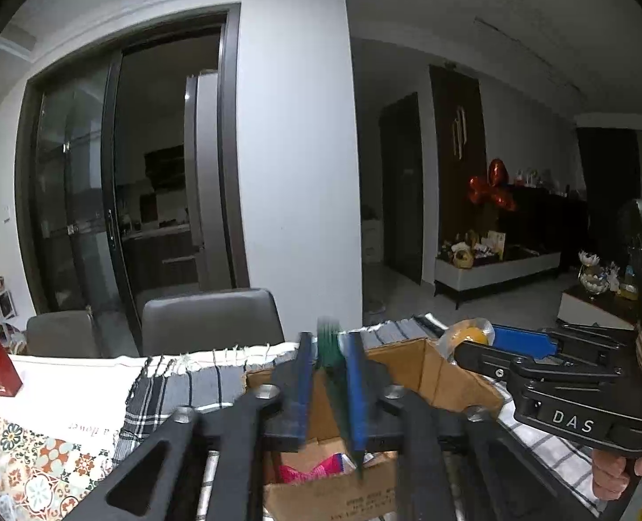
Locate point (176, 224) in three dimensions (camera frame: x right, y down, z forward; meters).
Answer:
(-1.800, -0.467, 3.037)

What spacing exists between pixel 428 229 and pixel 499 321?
115.4 centimetres

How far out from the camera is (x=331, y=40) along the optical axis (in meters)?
1.093

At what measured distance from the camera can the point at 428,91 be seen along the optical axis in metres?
2.100

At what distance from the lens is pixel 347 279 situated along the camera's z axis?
1445mm

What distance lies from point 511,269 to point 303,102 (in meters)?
2.395

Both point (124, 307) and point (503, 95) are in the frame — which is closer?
point (124, 307)

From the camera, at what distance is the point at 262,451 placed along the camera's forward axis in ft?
0.202

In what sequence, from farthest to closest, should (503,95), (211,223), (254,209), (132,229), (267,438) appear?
(132,229) → (503,95) → (211,223) → (254,209) → (267,438)

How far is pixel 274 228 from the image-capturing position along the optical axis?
1.290m

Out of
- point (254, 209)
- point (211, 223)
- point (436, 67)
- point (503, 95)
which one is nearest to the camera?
point (254, 209)

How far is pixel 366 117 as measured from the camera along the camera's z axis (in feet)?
10.528

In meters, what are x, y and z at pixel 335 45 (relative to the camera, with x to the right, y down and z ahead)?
(0.064, -1.145, 1.107)

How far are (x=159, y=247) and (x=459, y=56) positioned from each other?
12.866 ft

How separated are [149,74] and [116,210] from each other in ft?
6.473

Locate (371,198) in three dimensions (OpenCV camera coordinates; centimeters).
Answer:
(66.8, -83.7, 354.8)

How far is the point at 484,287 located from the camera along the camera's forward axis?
93.18 inches

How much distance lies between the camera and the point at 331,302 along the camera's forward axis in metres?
1.458

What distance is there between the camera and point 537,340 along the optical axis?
0.432ft

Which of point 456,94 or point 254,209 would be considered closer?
point 254,209

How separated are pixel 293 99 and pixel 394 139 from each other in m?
2.166

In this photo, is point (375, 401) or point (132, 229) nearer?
point (375, 401)

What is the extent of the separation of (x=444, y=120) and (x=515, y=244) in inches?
60.59
